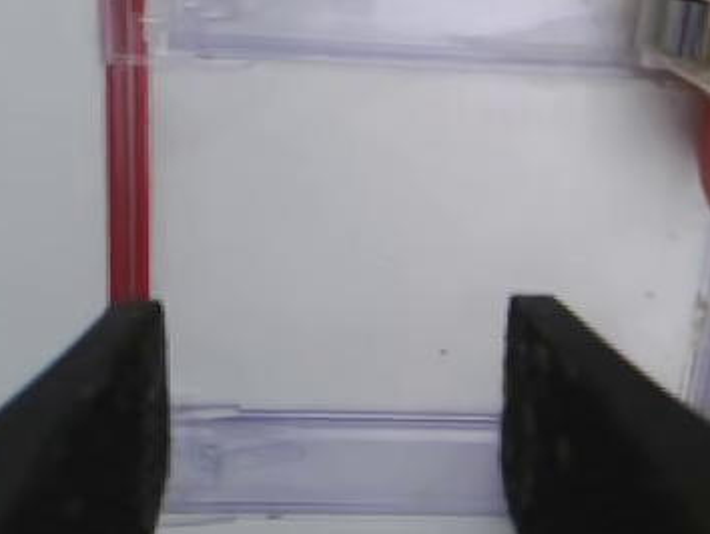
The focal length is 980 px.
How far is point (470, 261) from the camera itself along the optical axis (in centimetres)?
27.5

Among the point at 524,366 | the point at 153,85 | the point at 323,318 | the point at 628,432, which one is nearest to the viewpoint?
the point at 628,432

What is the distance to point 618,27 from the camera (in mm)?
248

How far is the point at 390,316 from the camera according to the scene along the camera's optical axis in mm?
281

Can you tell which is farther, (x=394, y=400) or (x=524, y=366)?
(x=394, y=400)

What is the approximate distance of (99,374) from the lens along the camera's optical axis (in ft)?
0.316

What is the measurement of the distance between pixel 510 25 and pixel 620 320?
9.5 centimetres

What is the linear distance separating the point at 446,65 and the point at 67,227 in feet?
0.357

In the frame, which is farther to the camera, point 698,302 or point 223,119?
point 698,302

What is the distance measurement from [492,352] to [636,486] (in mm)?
209

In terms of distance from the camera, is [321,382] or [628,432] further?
[321,382]

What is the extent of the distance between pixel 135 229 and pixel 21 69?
0.051 m

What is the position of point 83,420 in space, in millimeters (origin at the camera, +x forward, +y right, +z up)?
(89, -24, -13)

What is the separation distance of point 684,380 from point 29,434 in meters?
0.247

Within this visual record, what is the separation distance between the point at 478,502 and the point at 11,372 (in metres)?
0.144

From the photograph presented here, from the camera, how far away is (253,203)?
26.2cm

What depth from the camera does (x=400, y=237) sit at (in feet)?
0.886

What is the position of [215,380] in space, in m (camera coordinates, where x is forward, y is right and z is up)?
(0.286, -0.040, -0.032)

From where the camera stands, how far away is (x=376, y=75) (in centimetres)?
24.8

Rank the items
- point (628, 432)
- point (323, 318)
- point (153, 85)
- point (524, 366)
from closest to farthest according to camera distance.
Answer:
point (628, 432) → point (524, 366) → point (153, 85) → point (323, 318)

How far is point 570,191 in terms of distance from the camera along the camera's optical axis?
0.268 metres

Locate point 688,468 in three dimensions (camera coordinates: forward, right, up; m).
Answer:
(0.082, 0.026, -0.016)

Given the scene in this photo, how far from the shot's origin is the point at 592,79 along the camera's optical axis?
0.832 ft
